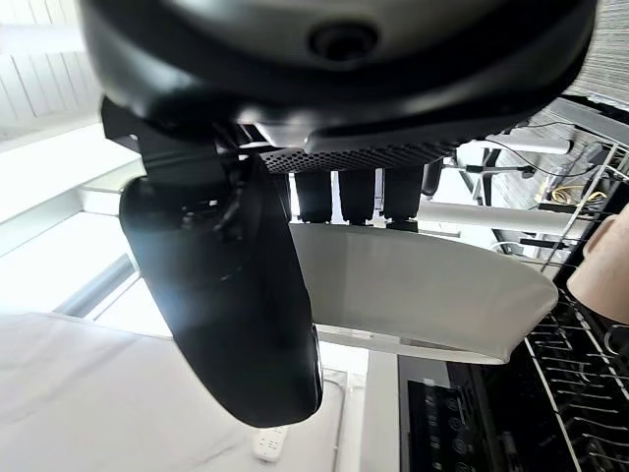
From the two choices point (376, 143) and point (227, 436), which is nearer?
point (376, 143)

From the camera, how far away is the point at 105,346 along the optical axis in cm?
104.8

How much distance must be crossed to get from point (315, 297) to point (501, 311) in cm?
6.7

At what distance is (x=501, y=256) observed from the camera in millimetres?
103

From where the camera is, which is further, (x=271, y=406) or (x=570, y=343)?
(x=570, y=343)

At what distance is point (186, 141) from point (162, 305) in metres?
0.04

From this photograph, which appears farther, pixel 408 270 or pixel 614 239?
pixel 614 239

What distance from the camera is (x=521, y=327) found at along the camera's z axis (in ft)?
0.36

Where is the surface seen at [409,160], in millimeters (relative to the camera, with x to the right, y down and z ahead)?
(27, -24, 84)

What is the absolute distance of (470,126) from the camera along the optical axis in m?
0.05

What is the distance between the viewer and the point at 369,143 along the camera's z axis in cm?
6.0

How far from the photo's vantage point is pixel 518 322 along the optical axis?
10.8 centimetres

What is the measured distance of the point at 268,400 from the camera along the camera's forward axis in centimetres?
8.1

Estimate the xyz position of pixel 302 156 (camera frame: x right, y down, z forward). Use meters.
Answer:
(-0.004, -0.025, 0.083)

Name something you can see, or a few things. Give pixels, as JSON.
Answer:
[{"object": "pale cup-like dish", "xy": [600, 278]}]

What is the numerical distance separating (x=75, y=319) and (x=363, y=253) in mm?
1472

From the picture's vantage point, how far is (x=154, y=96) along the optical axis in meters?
0.05

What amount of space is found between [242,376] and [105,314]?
147.8cm
